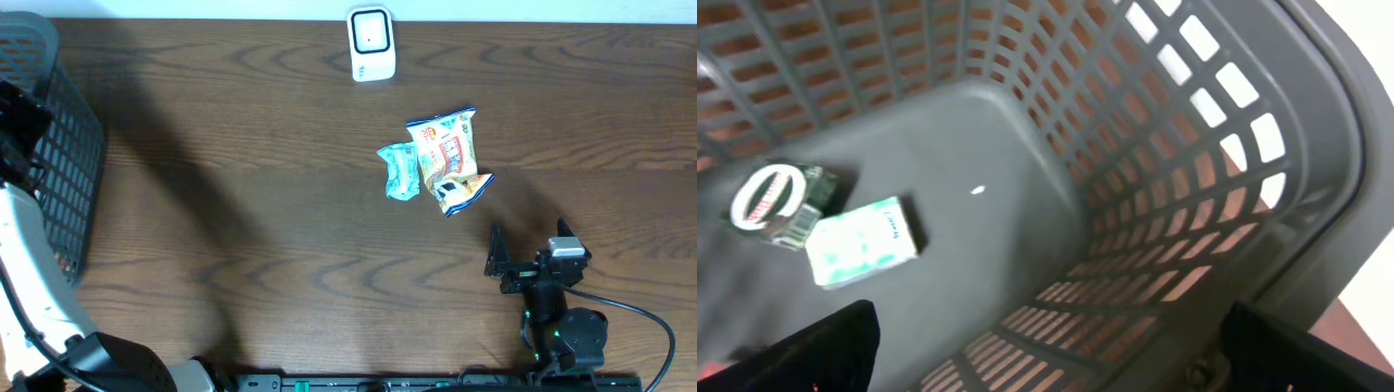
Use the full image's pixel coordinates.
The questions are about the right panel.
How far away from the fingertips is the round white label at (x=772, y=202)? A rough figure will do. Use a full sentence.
The gap from the gripper tips to the round white label at (x=772, y=202) is around 10 in.

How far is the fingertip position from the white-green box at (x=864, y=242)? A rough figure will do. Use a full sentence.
Measured at the fingertips, my distance to the white-green box at (x=864, y=242) is 9 in.

